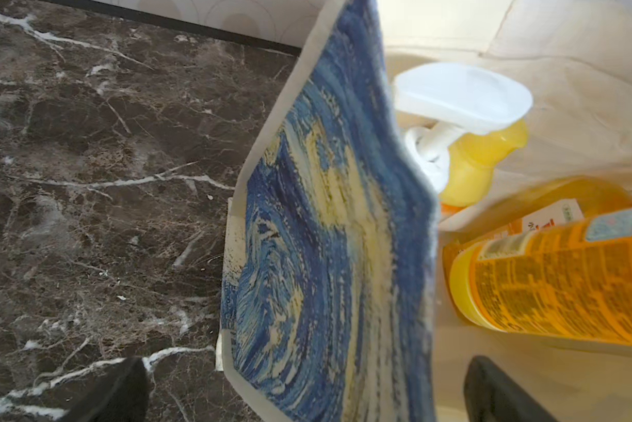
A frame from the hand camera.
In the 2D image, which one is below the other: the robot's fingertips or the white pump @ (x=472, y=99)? the robot's fingertips
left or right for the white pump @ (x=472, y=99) right
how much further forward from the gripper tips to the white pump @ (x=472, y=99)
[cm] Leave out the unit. 5.3
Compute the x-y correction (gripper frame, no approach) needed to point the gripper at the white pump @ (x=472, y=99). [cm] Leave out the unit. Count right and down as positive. 5.6, -5.8
